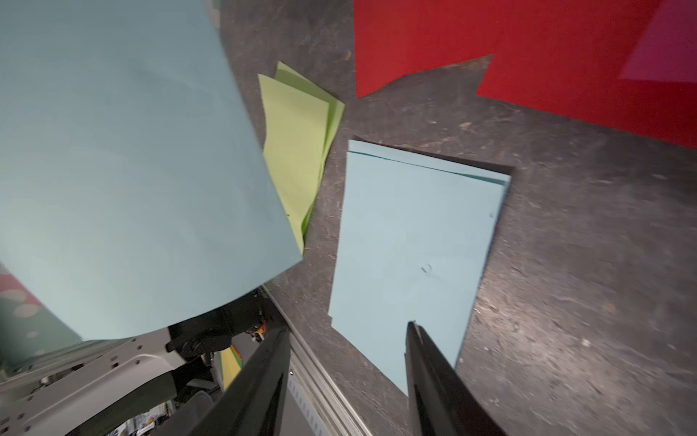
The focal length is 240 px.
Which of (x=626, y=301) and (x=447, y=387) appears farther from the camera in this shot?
(x=626, y=301)

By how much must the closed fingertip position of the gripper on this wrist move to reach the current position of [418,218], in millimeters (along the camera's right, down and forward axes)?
(66, -45, 117)

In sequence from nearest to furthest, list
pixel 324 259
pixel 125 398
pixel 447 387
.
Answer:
pixel 447 387, pixel 324 259, pixel 125 398

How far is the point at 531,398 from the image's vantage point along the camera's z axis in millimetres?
168

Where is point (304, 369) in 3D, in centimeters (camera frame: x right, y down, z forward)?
(-6.3, 24.2, 39.9)

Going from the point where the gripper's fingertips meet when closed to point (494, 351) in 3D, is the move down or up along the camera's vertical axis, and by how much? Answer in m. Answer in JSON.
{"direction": "down", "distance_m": 0.048}

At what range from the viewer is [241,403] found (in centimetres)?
6.3

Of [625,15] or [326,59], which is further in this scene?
[326,59]

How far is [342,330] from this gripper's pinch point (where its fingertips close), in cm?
23.3

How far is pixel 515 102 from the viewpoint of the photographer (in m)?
0.153

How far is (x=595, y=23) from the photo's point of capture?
4.96 inches

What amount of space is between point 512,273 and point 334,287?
0.199 m

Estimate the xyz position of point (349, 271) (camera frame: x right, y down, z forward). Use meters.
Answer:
(0.008, 0.066, 0.287)

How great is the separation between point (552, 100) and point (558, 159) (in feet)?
0.106

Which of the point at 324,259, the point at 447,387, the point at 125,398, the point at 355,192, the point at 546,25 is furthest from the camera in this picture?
the point at 125,398

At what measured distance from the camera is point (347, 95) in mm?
258

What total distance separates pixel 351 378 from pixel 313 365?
0.298 feet

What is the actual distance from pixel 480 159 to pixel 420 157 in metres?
0.045

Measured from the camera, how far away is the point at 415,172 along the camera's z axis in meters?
0.209

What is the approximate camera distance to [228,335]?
401mm

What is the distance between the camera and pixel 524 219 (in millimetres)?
159

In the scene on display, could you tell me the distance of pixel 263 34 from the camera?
0.367m

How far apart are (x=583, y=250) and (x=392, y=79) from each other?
0.177m

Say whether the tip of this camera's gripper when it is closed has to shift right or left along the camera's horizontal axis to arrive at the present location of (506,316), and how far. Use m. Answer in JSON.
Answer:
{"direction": "right", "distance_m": 0.116}

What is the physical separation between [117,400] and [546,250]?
0.533 meters

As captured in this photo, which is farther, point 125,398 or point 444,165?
point 125,398

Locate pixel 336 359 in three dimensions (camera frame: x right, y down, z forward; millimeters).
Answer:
(-9, 187, 329)
